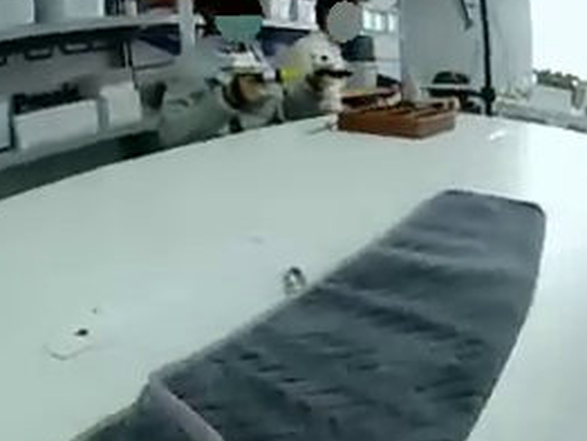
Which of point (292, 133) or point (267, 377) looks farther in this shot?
point (292, 133)

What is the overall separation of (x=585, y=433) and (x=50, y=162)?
8.962ft

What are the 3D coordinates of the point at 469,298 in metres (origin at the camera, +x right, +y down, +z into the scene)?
(0.145, 0.058, 0.367)

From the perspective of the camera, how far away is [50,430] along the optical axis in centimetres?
23.7

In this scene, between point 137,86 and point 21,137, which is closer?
point 21,137

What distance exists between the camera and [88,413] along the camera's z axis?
10.01 inches

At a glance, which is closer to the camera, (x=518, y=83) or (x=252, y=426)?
(x=252, y=426)

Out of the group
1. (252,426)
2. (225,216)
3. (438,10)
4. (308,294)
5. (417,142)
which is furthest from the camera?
(438,10)

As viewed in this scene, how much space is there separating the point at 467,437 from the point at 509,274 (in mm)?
218

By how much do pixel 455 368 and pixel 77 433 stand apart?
9.34 inches

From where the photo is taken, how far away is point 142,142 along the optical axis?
298.7 centimetres

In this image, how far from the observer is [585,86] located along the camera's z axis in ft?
10.312

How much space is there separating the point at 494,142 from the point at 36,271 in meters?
1.172

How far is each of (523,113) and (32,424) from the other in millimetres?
3149

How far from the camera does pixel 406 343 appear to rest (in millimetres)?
311

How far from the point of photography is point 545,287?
0.413 m

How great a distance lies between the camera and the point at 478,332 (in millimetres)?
320

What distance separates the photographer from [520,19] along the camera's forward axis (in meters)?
5.086

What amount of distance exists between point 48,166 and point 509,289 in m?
2.596

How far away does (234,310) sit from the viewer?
377 millimetres

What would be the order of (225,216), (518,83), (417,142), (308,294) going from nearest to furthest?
(308,294) < (225,216) < (417,142) < (518,83)

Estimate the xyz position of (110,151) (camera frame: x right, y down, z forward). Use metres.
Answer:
(-1.112, -0.461, 2.793)

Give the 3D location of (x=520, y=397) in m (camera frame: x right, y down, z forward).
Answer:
(0.152, 0.105, 0.268)
